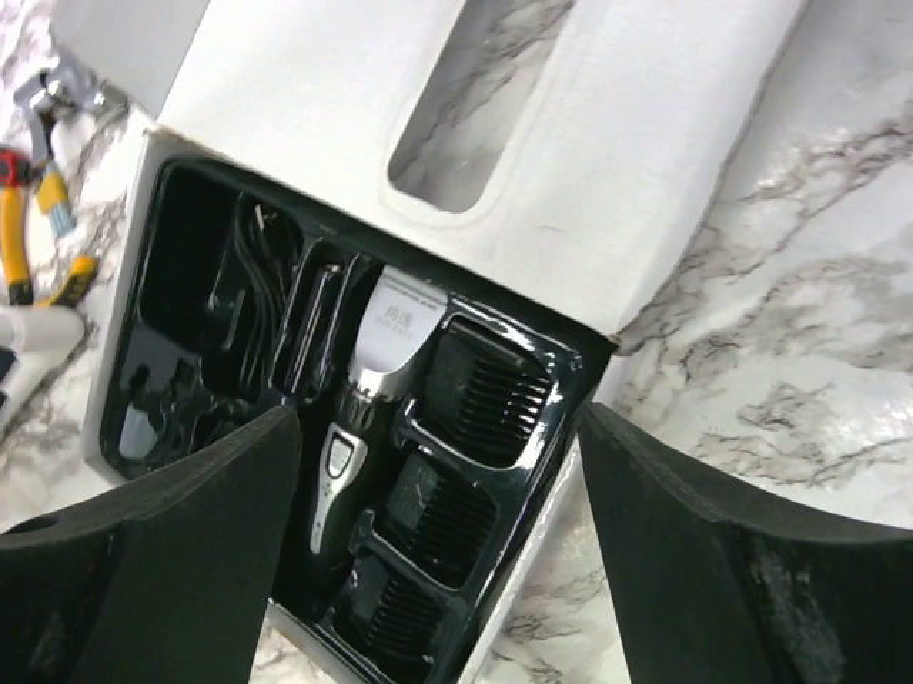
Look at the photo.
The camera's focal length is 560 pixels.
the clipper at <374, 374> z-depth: 0.256 meters.
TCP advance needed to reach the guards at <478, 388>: 0.054 meters.
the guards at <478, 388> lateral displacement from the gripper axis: Right 0.014 meters.
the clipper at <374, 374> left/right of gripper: Left.
